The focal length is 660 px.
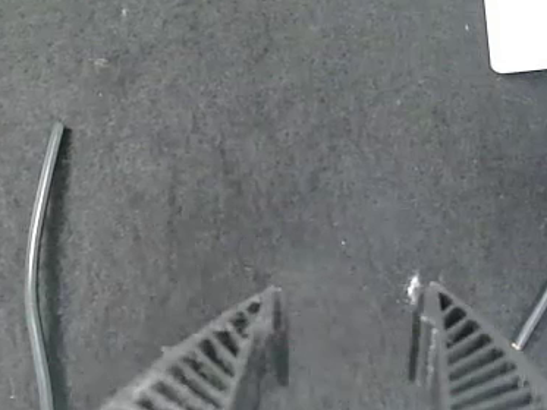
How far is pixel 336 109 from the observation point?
230 mm

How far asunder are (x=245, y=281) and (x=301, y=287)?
0.064 ft

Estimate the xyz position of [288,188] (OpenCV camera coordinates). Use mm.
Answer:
(5, -6, 229)

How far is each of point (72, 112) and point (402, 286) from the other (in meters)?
0.135

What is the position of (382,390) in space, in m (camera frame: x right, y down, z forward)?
(0.035, 0.060, 0.211)

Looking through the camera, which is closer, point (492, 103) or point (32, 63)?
point (492, 103)

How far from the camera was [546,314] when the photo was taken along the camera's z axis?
0.203 meters

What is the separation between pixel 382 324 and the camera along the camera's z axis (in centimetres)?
21.5

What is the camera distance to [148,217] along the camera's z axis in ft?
0.785

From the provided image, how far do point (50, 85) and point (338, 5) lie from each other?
0.109 metres

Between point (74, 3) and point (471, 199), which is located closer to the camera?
point (471, 199)

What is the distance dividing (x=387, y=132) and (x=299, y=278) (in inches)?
2.28

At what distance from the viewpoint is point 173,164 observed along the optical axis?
24.0 cm

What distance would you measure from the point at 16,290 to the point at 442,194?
0.154 metres

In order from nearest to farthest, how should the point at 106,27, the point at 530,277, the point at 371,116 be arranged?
the point at 530,277
the point at 371,116
the point at 106,27

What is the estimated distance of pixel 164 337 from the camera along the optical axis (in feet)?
0.759

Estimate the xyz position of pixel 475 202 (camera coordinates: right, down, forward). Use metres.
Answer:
(0.066, -0.001, 0.213)

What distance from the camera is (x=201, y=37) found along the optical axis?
0.245 meters

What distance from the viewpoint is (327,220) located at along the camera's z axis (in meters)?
0.224

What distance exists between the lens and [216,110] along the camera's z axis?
0.240 metres

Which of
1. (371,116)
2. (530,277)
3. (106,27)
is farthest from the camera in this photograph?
(106,27)

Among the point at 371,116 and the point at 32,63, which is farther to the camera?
the point at 32,63

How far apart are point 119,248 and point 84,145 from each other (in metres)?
0.040
